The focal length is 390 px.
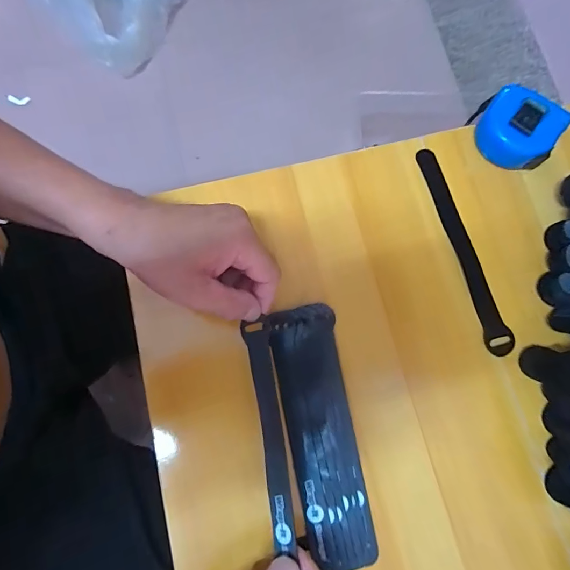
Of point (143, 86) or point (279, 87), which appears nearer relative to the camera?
point (143, 86)

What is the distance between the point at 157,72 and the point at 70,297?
78.5cm

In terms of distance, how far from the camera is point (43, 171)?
0.277 m

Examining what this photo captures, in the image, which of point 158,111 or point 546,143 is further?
point 158,111

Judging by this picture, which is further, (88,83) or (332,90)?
(332,90)

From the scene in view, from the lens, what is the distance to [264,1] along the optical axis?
3.602ft

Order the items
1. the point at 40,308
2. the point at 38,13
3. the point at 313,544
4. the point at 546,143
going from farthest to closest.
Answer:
1. the point at 38,13
2. the point at 40,308
3. the point at 546,143
4. the point at 313,544

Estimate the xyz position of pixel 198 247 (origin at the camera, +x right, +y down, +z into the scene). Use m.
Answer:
(-0.059, -0.026, 0.267)

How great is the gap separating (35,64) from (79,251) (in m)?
0.804

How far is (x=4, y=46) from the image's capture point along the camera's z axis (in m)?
0.964

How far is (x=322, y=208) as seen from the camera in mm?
350

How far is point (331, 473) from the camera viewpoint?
319 mm

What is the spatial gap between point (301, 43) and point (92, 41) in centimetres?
54.9

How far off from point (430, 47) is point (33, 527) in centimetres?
123.4

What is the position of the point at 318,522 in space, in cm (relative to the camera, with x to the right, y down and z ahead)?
(2.5, 18.2, 30.8)

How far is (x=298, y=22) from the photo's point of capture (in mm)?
1090

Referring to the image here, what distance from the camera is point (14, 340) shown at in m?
0.431

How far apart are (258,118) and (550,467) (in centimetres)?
108.0

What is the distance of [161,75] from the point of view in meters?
1.000

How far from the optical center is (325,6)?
107.8 cm

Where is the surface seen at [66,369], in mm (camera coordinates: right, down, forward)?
(-253, 97, 461)

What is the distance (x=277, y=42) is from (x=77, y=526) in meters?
1.169

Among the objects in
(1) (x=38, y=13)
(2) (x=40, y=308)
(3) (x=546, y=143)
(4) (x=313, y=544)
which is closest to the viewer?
(4) (x=313, y=544)
